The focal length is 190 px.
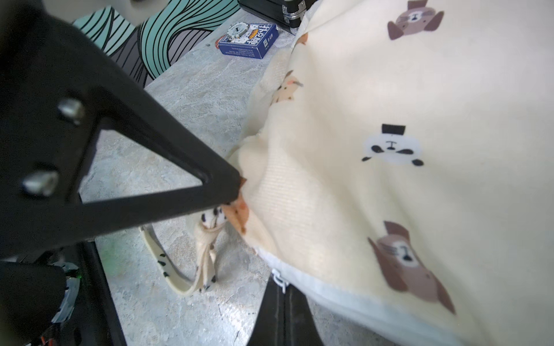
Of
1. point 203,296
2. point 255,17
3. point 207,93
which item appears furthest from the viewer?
point 255,17

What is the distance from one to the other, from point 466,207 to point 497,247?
0.016 metres

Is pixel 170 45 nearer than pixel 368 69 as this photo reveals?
No

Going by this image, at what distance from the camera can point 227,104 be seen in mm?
287

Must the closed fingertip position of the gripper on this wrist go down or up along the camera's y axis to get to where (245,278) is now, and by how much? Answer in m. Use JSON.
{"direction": "down", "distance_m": 0.039}

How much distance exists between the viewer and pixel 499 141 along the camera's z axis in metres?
0.090

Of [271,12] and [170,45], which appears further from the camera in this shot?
[170,45]

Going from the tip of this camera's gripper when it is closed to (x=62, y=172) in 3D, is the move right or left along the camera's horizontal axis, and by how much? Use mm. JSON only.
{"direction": "left", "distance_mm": 65}

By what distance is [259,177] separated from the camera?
0.093m

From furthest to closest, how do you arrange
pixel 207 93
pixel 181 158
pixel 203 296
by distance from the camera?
pixel 207 93 > pixel 203 296 > pixel 181 158

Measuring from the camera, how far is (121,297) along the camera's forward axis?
0.640 feet

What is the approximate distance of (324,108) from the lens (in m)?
0.121

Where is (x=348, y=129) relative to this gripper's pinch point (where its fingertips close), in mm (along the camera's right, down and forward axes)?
(41, -75, 21)

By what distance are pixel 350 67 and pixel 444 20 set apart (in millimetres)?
57

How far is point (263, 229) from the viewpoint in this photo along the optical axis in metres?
0.083

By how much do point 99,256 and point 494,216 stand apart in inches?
13.34

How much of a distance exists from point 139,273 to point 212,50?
360 millimetres

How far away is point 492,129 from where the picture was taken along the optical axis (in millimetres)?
93

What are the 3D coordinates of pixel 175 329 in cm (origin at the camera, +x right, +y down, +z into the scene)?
(-9.1, 12.9, 17.0)

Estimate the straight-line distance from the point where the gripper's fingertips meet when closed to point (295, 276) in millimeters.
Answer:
30

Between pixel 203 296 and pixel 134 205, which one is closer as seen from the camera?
pixel 134 205

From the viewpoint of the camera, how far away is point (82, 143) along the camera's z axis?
0.065m

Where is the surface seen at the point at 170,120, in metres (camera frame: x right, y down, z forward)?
(-0.044, -0.020, 0.080)

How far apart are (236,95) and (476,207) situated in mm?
283

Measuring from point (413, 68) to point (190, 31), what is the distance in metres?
0.482

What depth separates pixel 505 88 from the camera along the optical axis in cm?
9.6

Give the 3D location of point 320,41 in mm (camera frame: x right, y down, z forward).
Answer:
(33, -96, 152)
